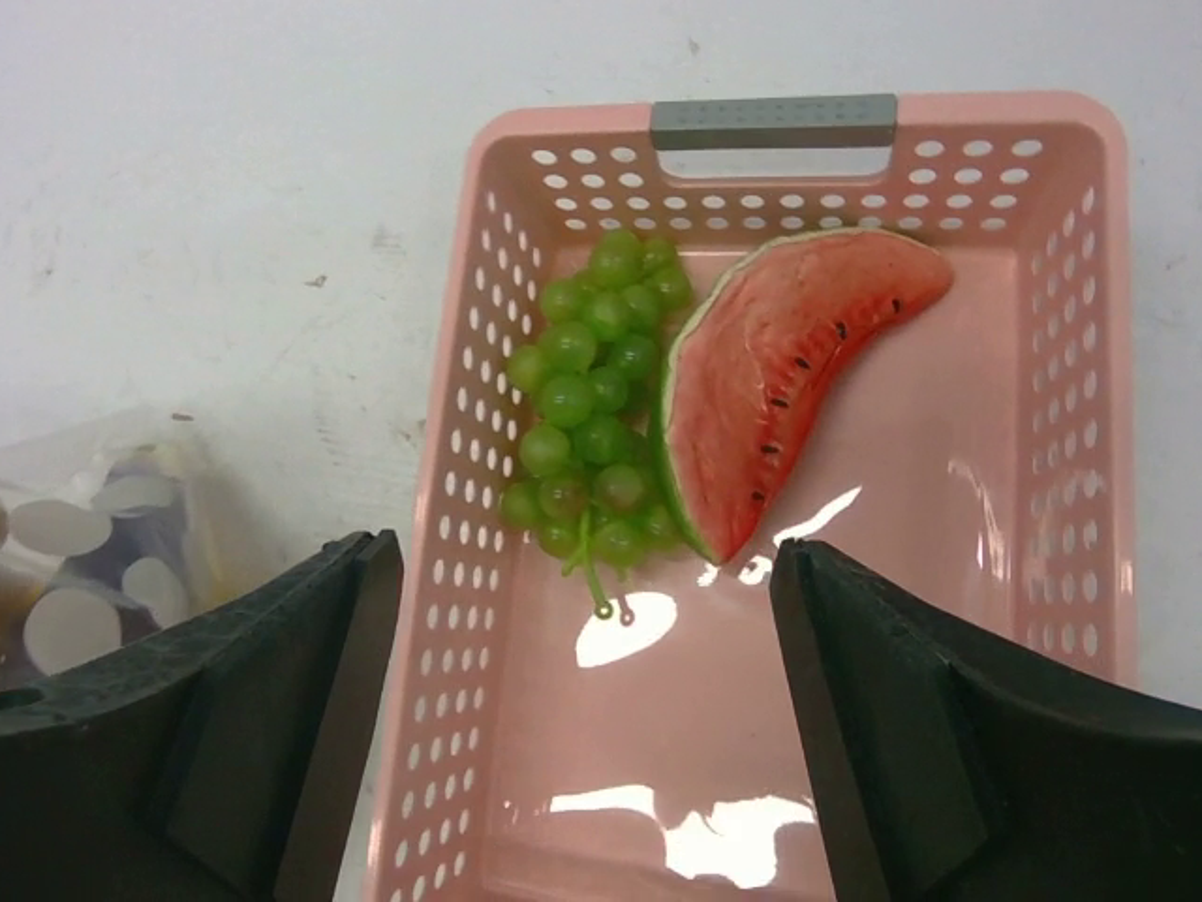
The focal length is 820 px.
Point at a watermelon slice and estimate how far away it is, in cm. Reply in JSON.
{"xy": [825, 290], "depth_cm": 30.1}
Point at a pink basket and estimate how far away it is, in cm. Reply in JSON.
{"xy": [592, 778], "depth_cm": 31.6}
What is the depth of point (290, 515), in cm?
36.8
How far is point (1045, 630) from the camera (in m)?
0.262
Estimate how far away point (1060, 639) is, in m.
0.248
